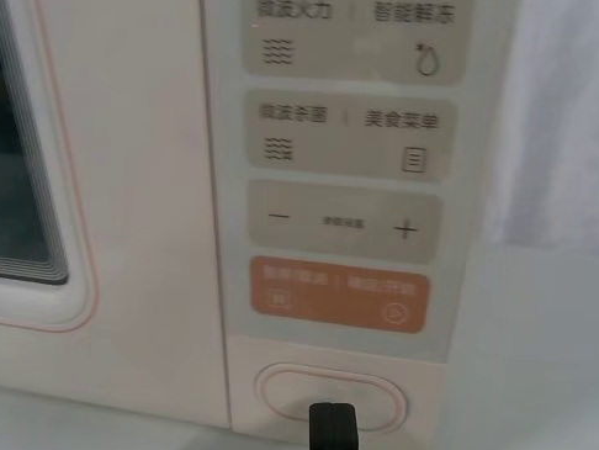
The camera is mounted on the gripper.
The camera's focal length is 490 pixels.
**Work out how long the orange rectangular key at 339,295 is. Use inches.**
2.3 inches

**Depth to the orange rectangular key at 339,295, please. Use inches.**
6.3 inches

